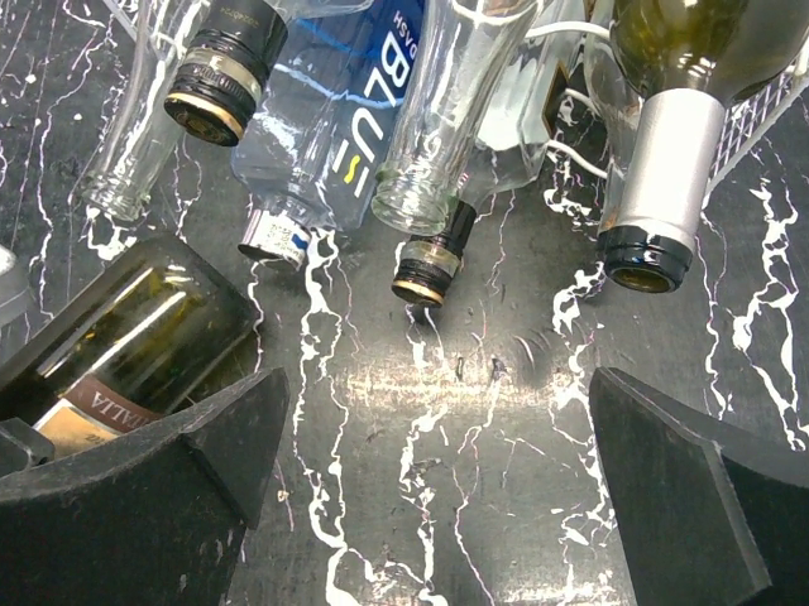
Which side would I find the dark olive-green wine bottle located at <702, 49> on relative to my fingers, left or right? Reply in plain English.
Relative to my fingers, the dark olive-green wine bottle located at <702, 49> is on my right.
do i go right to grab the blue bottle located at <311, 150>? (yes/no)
no
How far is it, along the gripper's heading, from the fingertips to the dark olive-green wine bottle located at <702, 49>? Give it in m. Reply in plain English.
Projected onto the approach axis, the distance from the fingertips to the dark olive-green wine bottle located at <702, 49> comes to 0.114 m.
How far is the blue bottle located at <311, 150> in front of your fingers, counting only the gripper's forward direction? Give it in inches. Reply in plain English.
Depth-wise, along the approach, the blue bottle located at <311, 150> lies in front of the fingers by 6.3 in.
